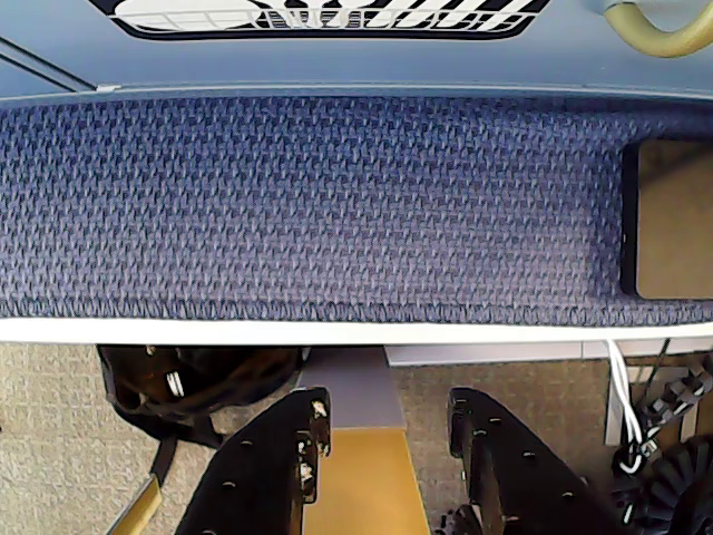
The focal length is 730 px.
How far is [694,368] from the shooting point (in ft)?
1.873

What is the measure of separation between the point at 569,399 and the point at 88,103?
0.430 meters

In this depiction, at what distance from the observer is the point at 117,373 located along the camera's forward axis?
1.531ft

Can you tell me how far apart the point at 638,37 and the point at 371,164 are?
13.9 centimetres

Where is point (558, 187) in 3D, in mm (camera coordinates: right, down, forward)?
(79, -34, 324)

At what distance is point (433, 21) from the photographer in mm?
232

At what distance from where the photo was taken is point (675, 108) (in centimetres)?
32.1

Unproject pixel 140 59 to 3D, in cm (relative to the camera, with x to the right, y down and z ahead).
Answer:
(-9.3, -7.9, 27.7)

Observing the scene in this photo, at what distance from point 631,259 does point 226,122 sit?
18.9 centimetres

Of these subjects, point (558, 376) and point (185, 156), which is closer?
point (185, 156)

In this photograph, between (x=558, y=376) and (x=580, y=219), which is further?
(x=558, y=376)

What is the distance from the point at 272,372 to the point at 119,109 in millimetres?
223

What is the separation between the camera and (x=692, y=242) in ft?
1.045

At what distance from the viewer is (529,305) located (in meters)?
0.330

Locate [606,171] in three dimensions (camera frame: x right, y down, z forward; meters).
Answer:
(0.101, -0.042, 0.323)

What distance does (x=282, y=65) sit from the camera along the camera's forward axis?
0.946 feet

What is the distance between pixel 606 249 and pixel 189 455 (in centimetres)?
40.2

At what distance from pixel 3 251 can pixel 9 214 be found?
1.7cm

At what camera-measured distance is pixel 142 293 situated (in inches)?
12.93

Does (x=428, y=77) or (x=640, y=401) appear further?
(x=640, y=401)

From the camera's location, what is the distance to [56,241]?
0.326m
